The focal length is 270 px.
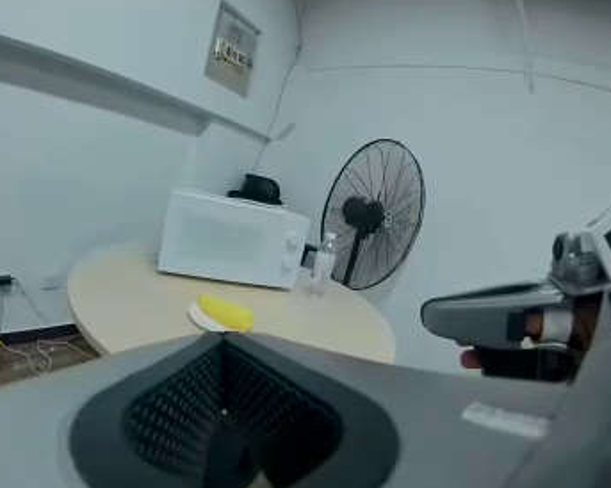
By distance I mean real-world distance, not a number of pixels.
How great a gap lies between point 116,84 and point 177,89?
332 millimetres

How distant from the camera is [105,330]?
40.9cm

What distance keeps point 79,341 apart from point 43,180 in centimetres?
93.3

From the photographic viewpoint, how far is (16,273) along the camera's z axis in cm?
79.8

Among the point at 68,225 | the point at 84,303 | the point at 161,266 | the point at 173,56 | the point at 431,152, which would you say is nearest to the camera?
the point at 84,303

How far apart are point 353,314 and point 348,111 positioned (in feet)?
5.140

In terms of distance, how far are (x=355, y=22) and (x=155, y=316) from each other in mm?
2431

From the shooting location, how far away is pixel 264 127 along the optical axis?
194.8 centimetres

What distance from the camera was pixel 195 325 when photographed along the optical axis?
554 millimetres

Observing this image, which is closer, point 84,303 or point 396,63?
point 84,303

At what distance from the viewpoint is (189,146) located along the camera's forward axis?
153.7 centimetres

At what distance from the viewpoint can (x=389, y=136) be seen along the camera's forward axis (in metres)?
1.820

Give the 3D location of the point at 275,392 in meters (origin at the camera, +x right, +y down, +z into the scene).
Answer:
(-0.008, 0.050, 0.087)

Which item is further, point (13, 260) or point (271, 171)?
point (271, 171)

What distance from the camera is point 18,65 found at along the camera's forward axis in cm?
53.3

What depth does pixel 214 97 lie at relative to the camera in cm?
142.2

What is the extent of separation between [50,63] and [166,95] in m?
0.616

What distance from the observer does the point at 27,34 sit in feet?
1.490

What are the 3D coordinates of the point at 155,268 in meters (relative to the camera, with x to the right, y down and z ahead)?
(-0.468, 0.089, 0.770)

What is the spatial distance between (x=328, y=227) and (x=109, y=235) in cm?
126.3

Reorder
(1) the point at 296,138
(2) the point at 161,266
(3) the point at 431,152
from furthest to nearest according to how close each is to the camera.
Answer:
1. (1) the point at 296,138
2. (3) the point at 431,152
3. (2) the point at 161,266

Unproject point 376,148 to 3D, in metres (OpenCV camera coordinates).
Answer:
(0.395, -0.492, 1.425)

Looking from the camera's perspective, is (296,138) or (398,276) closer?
(398,276)
